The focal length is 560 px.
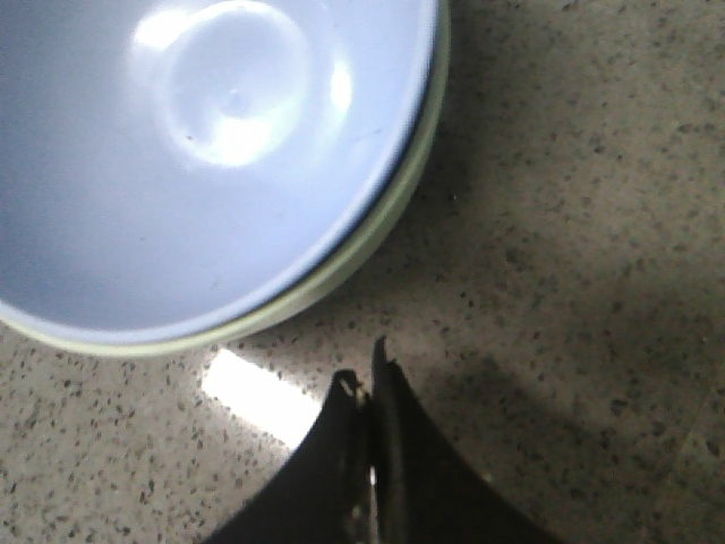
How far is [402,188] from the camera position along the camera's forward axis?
110mm

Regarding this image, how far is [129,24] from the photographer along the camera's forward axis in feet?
0.569

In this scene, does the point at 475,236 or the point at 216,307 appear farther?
the point at 475,236

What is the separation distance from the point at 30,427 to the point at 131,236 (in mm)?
75

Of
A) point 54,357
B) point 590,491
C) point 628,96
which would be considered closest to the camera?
point 590,491

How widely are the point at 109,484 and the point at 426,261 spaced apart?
0.115m

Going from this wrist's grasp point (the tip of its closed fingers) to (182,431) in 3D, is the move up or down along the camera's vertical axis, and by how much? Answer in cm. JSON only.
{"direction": "down", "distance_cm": 1.9}

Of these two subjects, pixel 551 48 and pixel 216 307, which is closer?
pixel 216 307

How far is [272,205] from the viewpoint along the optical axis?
0.165 m

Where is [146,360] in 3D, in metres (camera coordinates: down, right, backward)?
(0.032, -0.066, -0.174)

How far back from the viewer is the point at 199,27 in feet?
0.590

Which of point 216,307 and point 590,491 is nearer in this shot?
point 216,307

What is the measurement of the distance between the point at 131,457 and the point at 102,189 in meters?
0.080

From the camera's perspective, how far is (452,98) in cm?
17.3

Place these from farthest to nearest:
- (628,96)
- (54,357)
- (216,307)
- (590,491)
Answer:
(54,357)
(628,96)
(590,491)
(216,307)

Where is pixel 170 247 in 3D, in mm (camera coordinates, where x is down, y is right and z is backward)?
(-3, -53, -156)

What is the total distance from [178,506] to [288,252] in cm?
8.1

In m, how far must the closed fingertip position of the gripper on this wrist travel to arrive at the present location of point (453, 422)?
0.041

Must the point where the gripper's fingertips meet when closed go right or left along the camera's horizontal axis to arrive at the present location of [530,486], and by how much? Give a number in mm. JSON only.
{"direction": "right", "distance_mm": 40}

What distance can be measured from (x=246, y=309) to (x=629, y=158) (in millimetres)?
115

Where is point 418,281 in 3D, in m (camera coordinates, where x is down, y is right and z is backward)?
(0.007, 0.017, -0.161)

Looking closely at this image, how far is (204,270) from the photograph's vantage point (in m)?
0.147

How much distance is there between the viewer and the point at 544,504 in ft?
0.459

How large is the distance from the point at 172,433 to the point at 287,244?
2.69 inches

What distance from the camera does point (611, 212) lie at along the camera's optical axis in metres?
0.154

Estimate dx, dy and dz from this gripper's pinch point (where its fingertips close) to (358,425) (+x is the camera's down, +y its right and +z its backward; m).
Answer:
(-0.005, -0.003, 0.027)

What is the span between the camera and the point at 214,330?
4.34 inches
